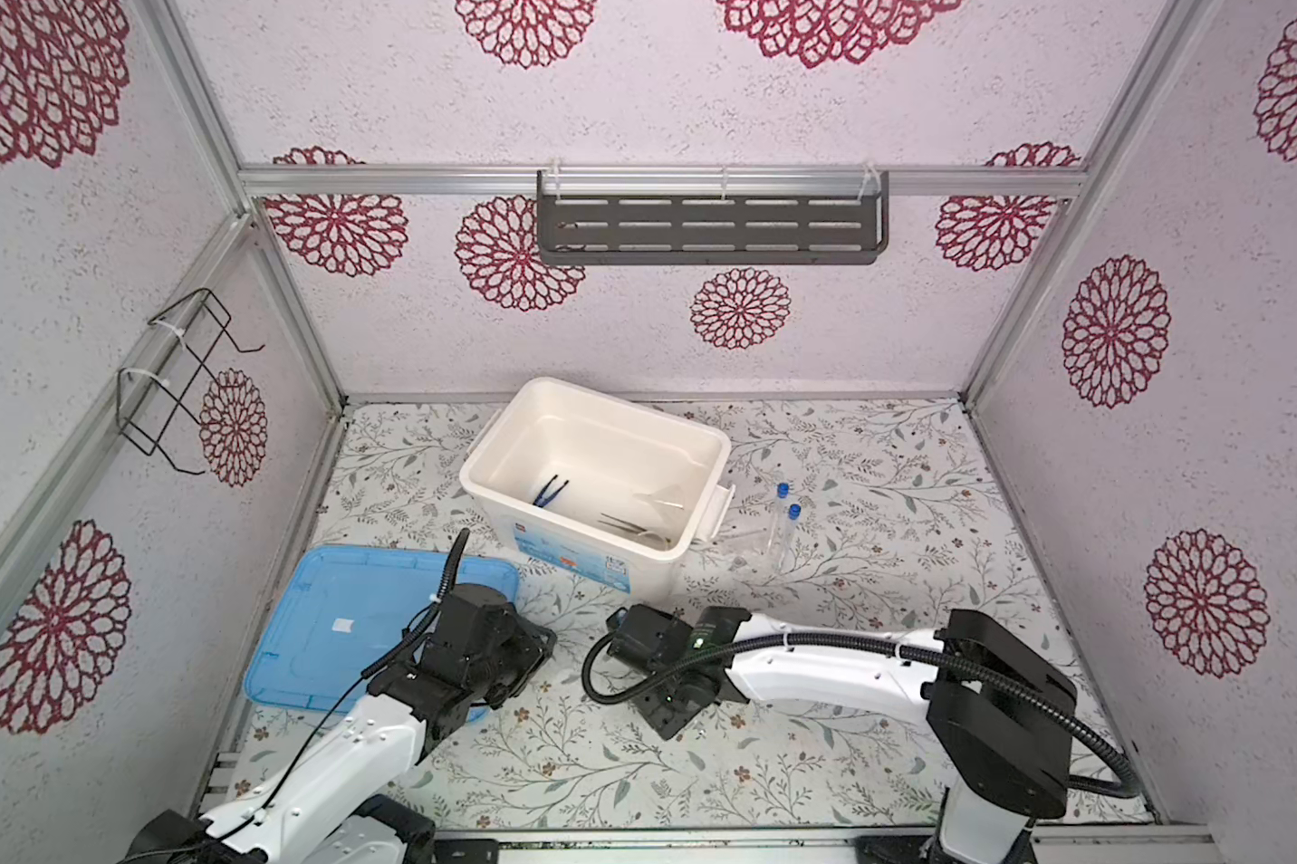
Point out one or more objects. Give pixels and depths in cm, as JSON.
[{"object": "white plastic storage bin", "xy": [569, 476], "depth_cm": 111.8}, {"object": "metal tweezers", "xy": [607, 519], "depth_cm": 106.4}, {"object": "blue pen dropper", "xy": [538, 501], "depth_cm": 108.5}]
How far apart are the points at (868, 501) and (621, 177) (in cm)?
63.0
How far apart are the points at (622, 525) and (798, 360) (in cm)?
46.2
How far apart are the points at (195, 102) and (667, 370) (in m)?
0.790
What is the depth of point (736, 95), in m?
0.879
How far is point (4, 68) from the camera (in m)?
0.609
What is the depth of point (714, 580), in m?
1.004
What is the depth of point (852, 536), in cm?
105.2
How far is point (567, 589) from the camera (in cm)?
99.2
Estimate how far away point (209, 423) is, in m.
0.911
